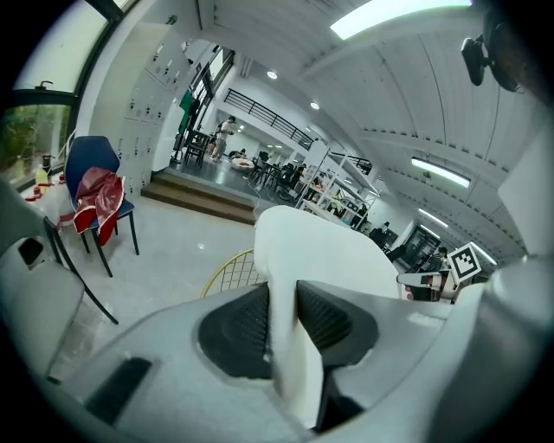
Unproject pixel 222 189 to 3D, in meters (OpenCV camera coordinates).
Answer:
(-1.062, -0.553, 2.266)

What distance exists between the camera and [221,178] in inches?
101.67

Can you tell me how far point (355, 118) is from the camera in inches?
87.19

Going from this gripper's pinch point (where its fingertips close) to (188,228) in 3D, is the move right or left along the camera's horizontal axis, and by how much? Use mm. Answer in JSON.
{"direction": "left", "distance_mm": 1052}

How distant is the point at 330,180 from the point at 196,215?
2.383 metres

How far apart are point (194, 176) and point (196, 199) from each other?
0.562m

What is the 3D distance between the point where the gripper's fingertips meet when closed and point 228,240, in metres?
1.559

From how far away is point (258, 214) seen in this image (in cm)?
264.5

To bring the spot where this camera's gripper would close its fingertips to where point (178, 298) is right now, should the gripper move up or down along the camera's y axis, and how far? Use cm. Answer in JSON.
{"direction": "down", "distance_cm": 49.1}

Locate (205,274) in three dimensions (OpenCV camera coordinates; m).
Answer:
(-0.633, 0.464, 0.972)

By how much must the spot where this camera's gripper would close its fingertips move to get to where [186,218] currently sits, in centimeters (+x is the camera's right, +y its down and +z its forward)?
(-117.4, -7.1, 131.4)

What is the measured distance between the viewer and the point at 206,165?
9.748 feet

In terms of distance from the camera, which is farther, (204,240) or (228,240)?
(228,240)

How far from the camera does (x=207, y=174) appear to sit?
94.96 inches

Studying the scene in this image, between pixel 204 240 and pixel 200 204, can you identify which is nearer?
pixel 204 240

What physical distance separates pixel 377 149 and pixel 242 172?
423.6cm

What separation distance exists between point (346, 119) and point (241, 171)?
351.2 cm

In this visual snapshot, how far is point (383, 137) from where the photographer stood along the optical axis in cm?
204.0

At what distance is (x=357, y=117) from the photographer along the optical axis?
6.995ft

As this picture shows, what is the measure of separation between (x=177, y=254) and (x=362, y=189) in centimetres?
450.7

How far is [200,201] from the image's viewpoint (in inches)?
69.29

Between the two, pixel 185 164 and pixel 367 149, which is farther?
pixel 367 149

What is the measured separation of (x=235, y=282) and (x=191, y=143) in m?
2.969

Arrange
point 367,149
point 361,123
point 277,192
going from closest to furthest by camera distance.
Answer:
point 361,123, point 367,149, point 277,192

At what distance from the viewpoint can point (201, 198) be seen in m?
1.823

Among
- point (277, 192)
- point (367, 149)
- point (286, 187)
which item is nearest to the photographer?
point (367, 149)

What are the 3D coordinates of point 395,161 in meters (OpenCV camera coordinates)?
(3.109, -1.594, 2.714)
